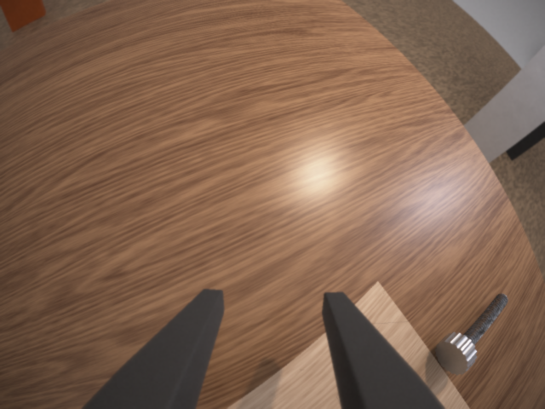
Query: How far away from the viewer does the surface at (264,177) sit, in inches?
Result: 6.5 inches
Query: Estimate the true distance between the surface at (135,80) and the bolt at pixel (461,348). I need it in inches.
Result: 11.5 inches
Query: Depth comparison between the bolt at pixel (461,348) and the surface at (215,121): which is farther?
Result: the surface at (215,121)
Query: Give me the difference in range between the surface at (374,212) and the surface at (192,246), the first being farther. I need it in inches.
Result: 1.1 inches
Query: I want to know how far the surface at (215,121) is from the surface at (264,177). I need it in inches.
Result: 2.1 inches
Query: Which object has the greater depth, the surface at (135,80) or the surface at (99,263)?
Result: the surface at (135,80)
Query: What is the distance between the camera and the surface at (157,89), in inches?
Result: 7.0 inches
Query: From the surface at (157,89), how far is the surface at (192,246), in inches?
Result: 4.9 inches
